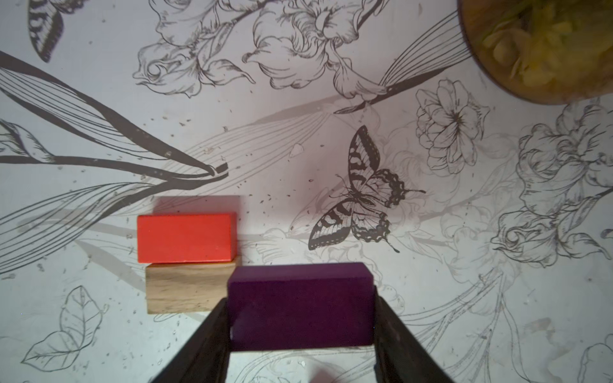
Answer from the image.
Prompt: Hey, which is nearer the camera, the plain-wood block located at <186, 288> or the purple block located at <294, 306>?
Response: The purple block, by the look of it.

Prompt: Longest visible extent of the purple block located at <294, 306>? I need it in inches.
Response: It's about 2.3 inches long.

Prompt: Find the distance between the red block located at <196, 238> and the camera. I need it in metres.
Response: It's 0.141 metres away.

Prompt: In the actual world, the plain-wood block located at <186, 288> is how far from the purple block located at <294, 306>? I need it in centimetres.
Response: Straight line: 9.3 centimetres.

